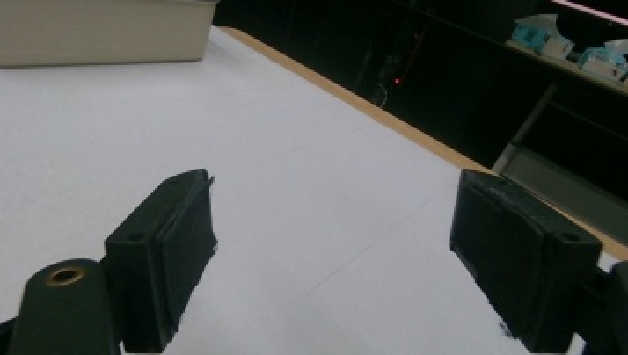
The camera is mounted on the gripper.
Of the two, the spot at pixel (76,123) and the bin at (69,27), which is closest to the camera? spot at pixel (76,123)
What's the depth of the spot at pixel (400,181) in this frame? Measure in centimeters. 37.1
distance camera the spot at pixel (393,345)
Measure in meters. 0.210
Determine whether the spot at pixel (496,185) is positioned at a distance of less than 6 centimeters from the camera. No.
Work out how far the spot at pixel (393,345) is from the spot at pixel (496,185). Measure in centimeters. 14.8
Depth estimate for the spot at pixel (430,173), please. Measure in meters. 0.407
